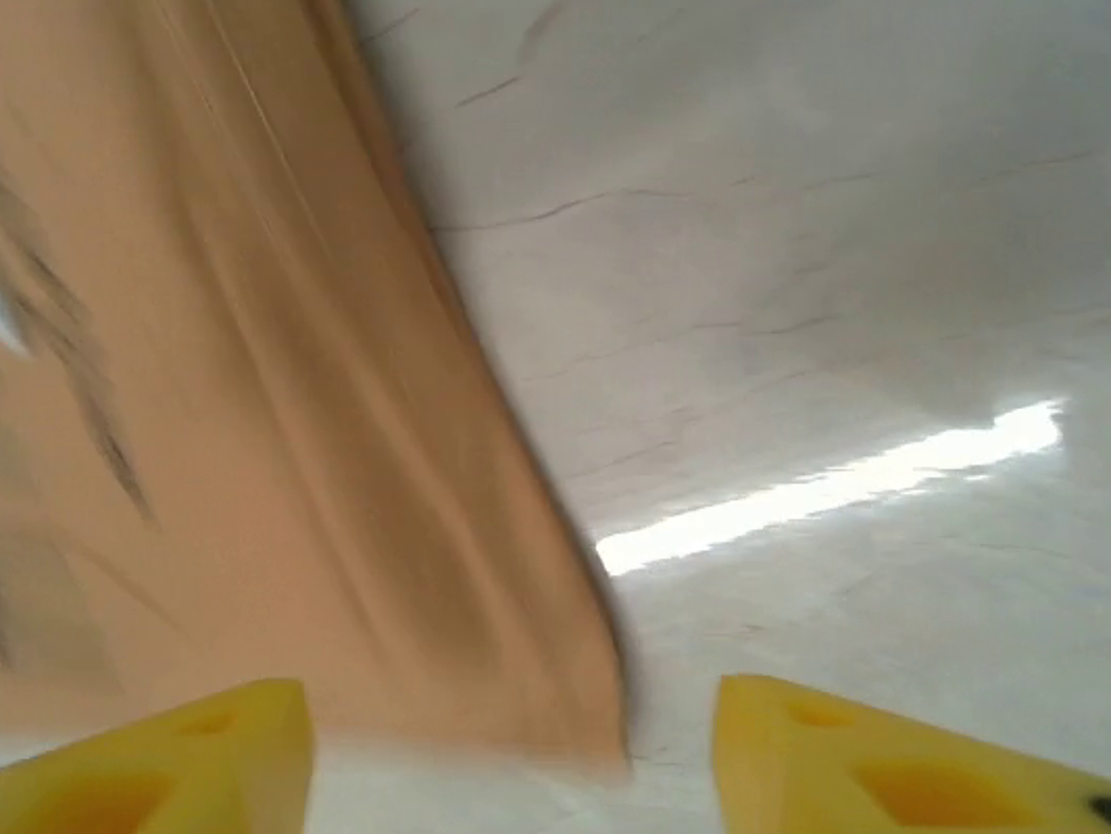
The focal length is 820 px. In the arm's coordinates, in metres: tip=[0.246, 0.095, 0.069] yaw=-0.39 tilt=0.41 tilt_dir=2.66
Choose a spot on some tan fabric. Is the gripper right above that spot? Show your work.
Tan fabric: at (251, 465)
Spot straight below the gripper: (640, 481)
Error right in the picture: about -0.082 m
Error up in the picture: about -0.011 m
Picture right, in the arm's axes = (cos(yaw), sin(yaw)) = (cos(-0.39), sin(-0.39)) = (0.925, -0.380)
Picture up, in the arm's axes = (-sin(yaw), cos(yaw)) = (0.380, 0.925)
Move = error right * picture right + error up * picture up = -0.082 * (0.925, -0.380) + (-0.011) * (0.380, 0.925) = (-0.080, 0.021) m
Goal = tip + move = (0.246, 0.095) + (-0.080, 0.021) = (0.166, 0.116) m
Length of the move = sqrt((-0.080)^2 + 0.021^2) = 0.083 m
Lined up (within 0.02 m)? 0.083 >= 0.02, so no
